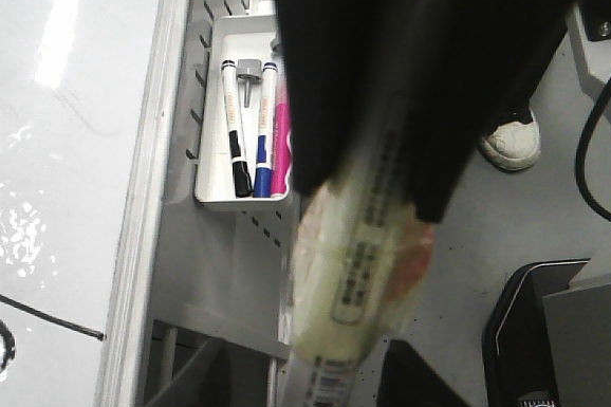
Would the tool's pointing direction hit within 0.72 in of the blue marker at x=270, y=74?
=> No
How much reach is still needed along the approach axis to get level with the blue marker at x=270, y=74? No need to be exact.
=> The blue marker at x=270, y=74: 16 in.
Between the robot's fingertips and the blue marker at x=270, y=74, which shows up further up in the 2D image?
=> In the 2D image, the blue marker at x=270, y=74 appears further up.
